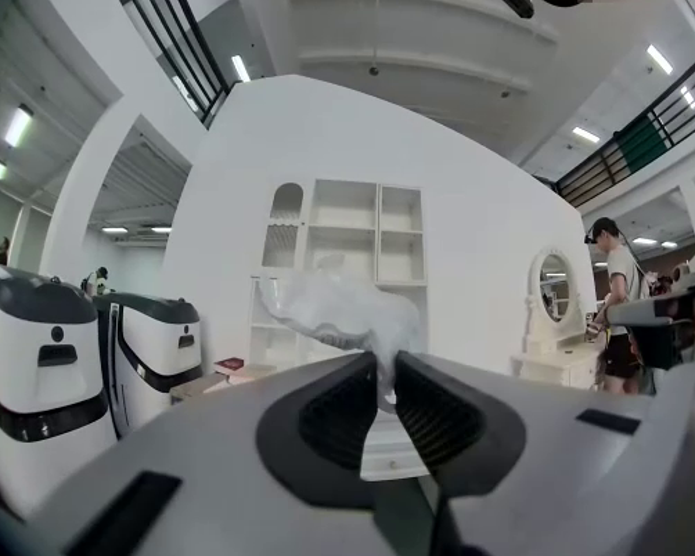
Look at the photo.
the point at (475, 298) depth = 1.32 metres.
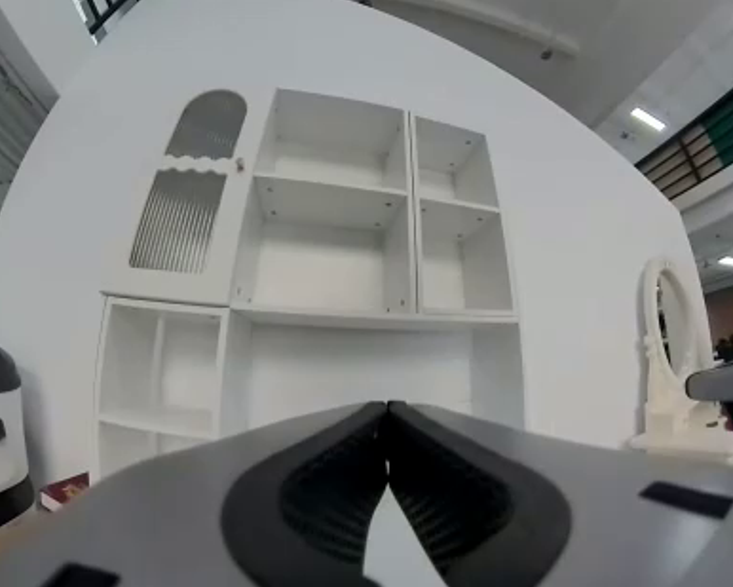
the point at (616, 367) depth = 0.99 metres.
